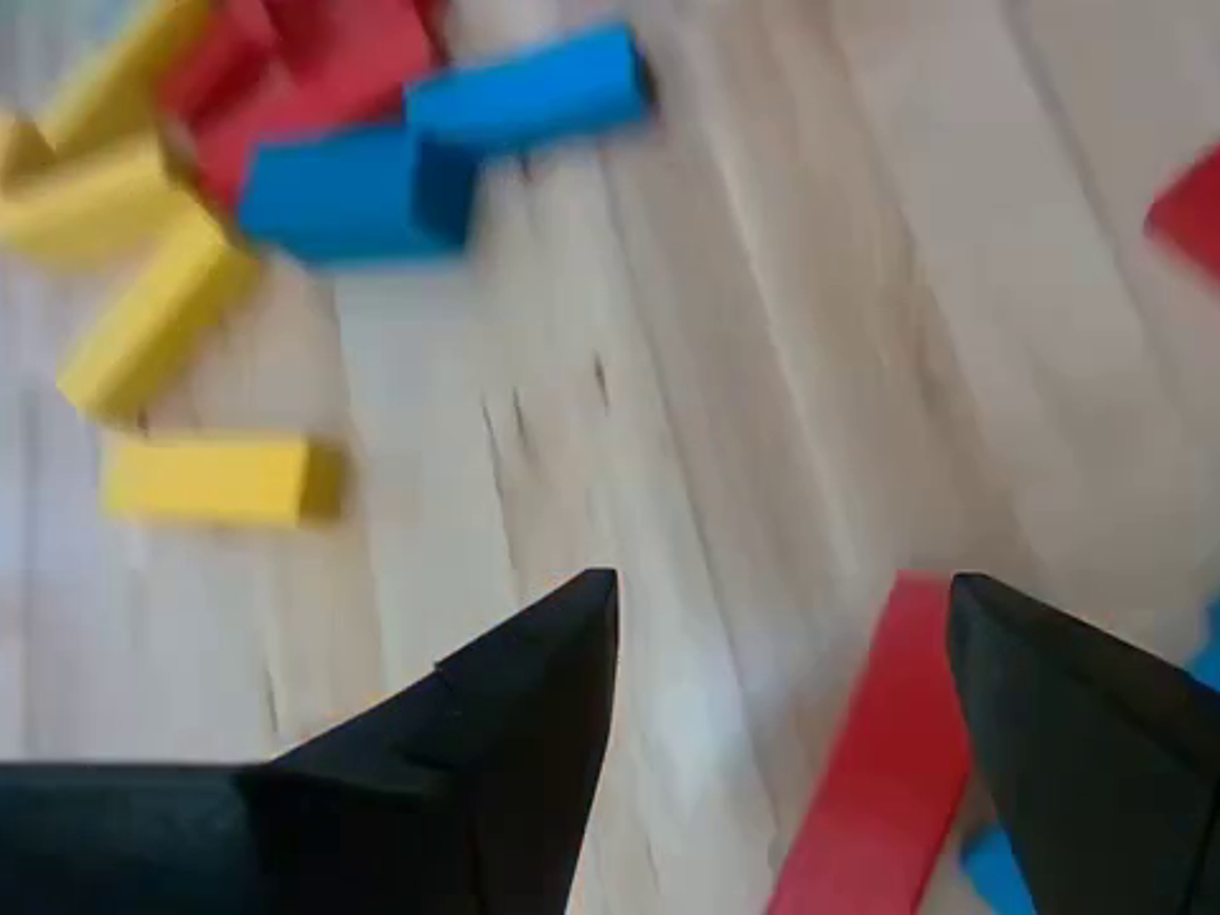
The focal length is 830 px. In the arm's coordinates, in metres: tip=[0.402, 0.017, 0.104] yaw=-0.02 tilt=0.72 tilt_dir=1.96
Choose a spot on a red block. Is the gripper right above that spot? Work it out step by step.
Red block: at (885, 804)
Going straight down, the gripper lands at: (887, 658)
Error right in the image: about -0.002 m
Error up in the image: about -0.032 m
Image right, in the arm's axes = (cos(yaw), sin(yaw)) = (cos(-0.02), sin(-0.02)) = (1.000, -0.020)
Image up, in the arm's axes = (-sin(yaw), cos(yaw)) = (0.020, 1.000)
Move = error right * image right + error up * image up = -0.002 * (1.000, -0.020) + (-0.032) * (0.020, 1.000) = (-0.003, -0.032) m
Goal = tip + move = (0.402, 0.017) + (-0.003, -0.032) = (0.399, -0.015) m
Length of the move = sqrt((-0.003)^2 + (-0.032)^2) = 0.032 m
Lined up (within 0.02 m)? 0.032 >= 0.02, so no
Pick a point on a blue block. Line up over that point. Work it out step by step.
Blue block: at (568, 90)
Going straight down, the gripper lands at: (887, 658)
Error right in the image: about -0.079 m
Error up in the image: about 0.162 m
Image right, in the arm's axes = (cos(yaw), sin(yaw)) = (cos(-0.02), sin(-0.02)) = (1.000, -0.020)
Image up, in the arm's axes = (-sin(yaw), cos(yaw)) = (0.020, 1.000)
Move = error right * image right + error up * image up = -0.079 * (1.000, -0.020) + 0.162 * (0.020, 1.000) = (-0.076, 0.164) m
Goal = tip + move = (0.402, 0.017) + (-0.076, 0.164) = (0.326, 0.181) m
Length of the move = sqrt((-0.076)^2 + 0.164^2) = 0.181 m
Lined up before the move (within 0.02 m)? 0.181 >= 0.02, so no
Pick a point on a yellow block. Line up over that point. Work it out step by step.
Yellow block: at (235, 481)
Going straight down, the gripper lands at: (887, 658)
Error right in the image: about -0.183 m
Error up in the image: about 0.052 m
Image right, in the arm's axes = (cos(yaw), sin(yaw)) = (cos(-0.02), sin(-0.02)) = (1.000, -0.020)
Image up, in the arm's axes = (-sin(yaw), cos(yaw)) = (0.020, 1.000)
Move = error right * image right + error up * image up = -0.183 * (1.000, -0.020) + 0.052 * (0.020, 1.000) = (-0.182, 0.056) m
Goal = tip + move = (0.402, 0.017) + (-0.182, 0.056) = (0.220, 0.073) m
Length of the move = sqrt((-0.182)^2 + 0.056^2) = 0.190 m
Lined up before the move (within 0.02 m)? 0.190 >= 0.02, so no
